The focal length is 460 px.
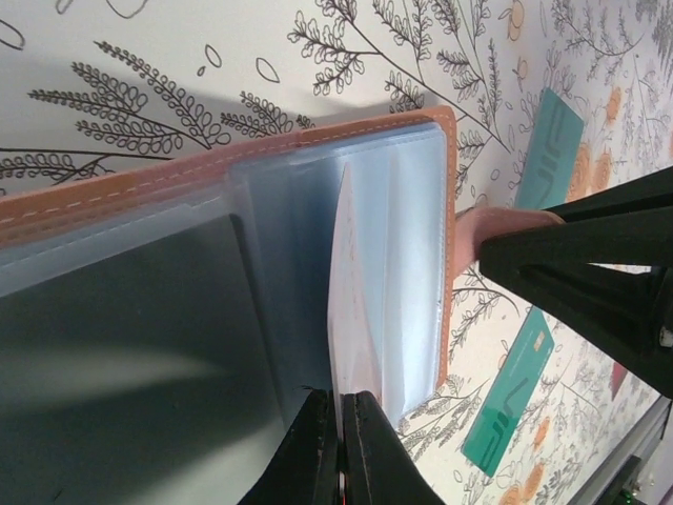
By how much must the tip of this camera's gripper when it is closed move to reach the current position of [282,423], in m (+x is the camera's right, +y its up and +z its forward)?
(-0.015, -0.009, 0.019)

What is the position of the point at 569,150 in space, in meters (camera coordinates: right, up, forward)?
(0.115, 0.050, 0.223)

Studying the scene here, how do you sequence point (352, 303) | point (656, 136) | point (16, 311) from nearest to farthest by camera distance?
point (16, 311), point (352, 303), point (656, 136)

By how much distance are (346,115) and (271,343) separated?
0.198ft

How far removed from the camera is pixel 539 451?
29.8 centimetres

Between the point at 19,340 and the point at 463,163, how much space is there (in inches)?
5.44

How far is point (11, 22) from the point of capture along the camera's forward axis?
0.220ft

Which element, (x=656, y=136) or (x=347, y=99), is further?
(x=656, y=136)

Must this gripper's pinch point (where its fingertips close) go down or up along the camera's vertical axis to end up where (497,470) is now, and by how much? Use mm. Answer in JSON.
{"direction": "down", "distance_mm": 87}

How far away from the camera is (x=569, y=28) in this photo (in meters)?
0.196

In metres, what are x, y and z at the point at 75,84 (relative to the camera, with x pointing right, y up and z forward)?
(-0.043, 0.028, 0.074)

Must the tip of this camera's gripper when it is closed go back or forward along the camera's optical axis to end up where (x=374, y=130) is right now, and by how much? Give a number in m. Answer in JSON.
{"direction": "forward", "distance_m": 0.024}

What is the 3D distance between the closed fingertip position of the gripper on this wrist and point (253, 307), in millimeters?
30

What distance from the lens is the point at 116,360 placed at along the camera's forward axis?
8.1 cm

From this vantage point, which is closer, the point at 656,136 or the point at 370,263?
the point at 370,263

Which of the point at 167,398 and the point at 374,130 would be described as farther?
the point at 374,130

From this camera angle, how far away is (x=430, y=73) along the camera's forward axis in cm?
13.7

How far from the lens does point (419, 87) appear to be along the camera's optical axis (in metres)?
0.135

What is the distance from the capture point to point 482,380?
21.0cm

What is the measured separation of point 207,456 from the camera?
0.327ft

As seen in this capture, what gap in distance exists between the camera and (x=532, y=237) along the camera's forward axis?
0.153 m

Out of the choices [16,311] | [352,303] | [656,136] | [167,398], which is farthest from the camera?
[656,136]

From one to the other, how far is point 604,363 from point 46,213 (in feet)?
1.334

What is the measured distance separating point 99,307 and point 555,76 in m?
0.200

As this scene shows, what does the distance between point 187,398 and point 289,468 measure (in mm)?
40

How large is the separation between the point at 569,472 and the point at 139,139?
0.413 meters

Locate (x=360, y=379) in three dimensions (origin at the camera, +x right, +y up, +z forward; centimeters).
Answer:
(0.6, -3.3, 11.9)
